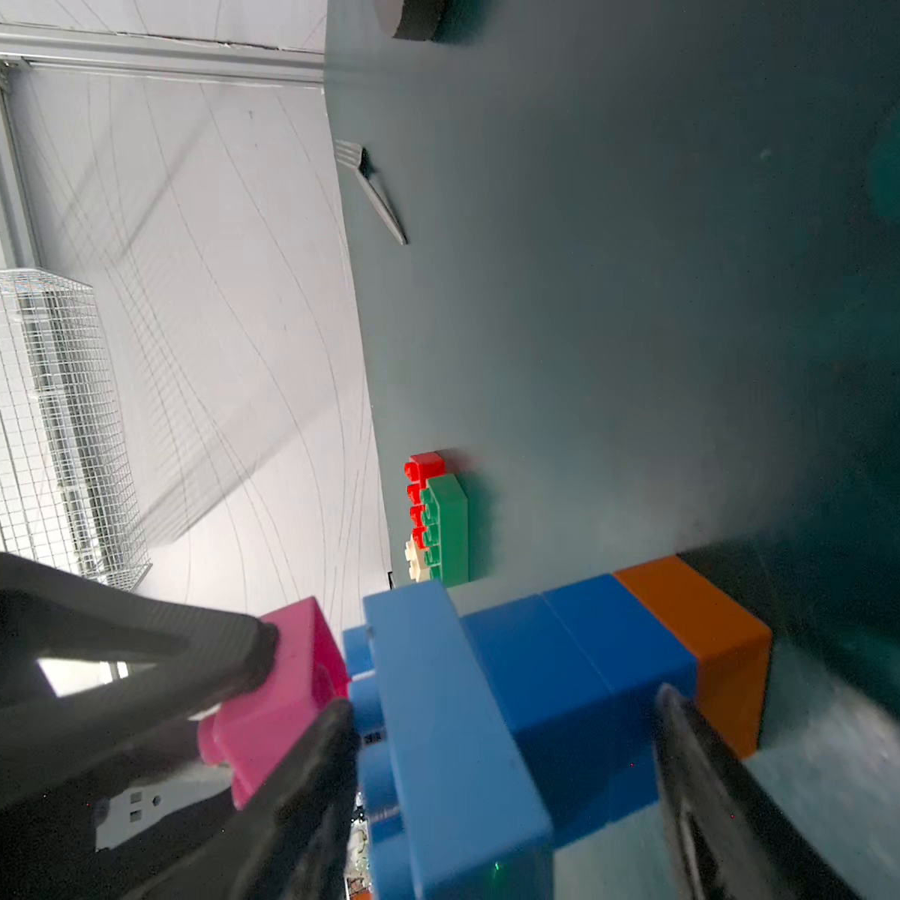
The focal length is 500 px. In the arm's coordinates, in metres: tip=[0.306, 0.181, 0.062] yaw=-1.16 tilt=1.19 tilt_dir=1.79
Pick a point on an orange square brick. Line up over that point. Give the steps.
Orange square brick: at (714, 632)
Spot straight below the gripper: (722, 656)
Error right in the picture ≈ 0.007 m
Error up in the picture ≈ 0.012 m
Picture right, in the arm's axes = (cos(yaw), sin(yaw)) = (cos(-1.16), sin(-1.16)) = (0.399, -0.917)
Picture up, in the arm's axes = (-sin(yaw), cos(yaw)) = (0.917, 0.399)
Move = error right · picture right + error up · picture up = 0.007 · (0.399, -0.917) + 0.012 · (0.917, 0.399) = (0.014, -0.002) m
Goal = tip + move = (0.306, 0.181) + (0.014, -0.002) = (0.320, 0.179) m
Length of the move = √(0.014² + (-0.002)²) = 0.014 m
Lined up before moving (within 0.02 m)? 0.014 < 0.02, so yes
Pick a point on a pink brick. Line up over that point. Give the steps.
Pink brick: at (293, 676)
Spot straight below the gripper: (722, 656)
Error right in the picture ≈ -0.025 m
Error up in the picture ≈ 0.003 m
Picture right, in the arm's axes = (cos(yaw), sin(yaw)) = (cos(-1.16), sin(-1.16)) = (0.399, -0.917)
Picture up, in the arm's axes = (-sin(yaw), cos(yaw)) = (0.917, 0.399)
Move = error right · picture right + error up · picture up = -0.025 · (0.399, -0.917) + 0.003 · (0.917, 0.399) = (-0.007, 0.024) m
Goal = tip + move = (0.306, 0.181) + (-0.007, 0.024) = (0.299, 0.205) m
Length of the move = √((-0.007)² + 0.024²) = 0.025 m
Lined up before moving (within 0.02 m)? 0.025 ≥ 0.02, so no
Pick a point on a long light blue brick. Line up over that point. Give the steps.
Long light blue brick: at (442, 700)
Spot straight below the gripper: (722, 656)
Error right in the picture ≈ 0.005 m (measured parallel to the ground, though from here the point appears left of the landing spot)
Error up in the picture ≈ 0.014 m (measured parallel to the ground, though from here the point appears below the landing spot)
Picture right, in the arm's axes = (cos(yaw), sin(yaw)) = (cos(-1.16), sin(-1.16)) = (0.399, -0.917)
Picture up, in the arm's axes = (-sin(yaw), cos(yaw)) = (0.917, 0.399)
Move = error right · picture right + error up · picture up = 0.005 · (0.399, -0.917) + 0.014 · (0.917, 0.399) = (0.015, 0.001) m
Goal = tip + move = (0.306, 0.181) + (0.015, 0.001) = (0.321, 0.182) m
Length of the move = √(0.015² + 0.001²) = 0.015 m
Lined up before moving (within 0.02 m)? 0.015 < 0.02, so yes
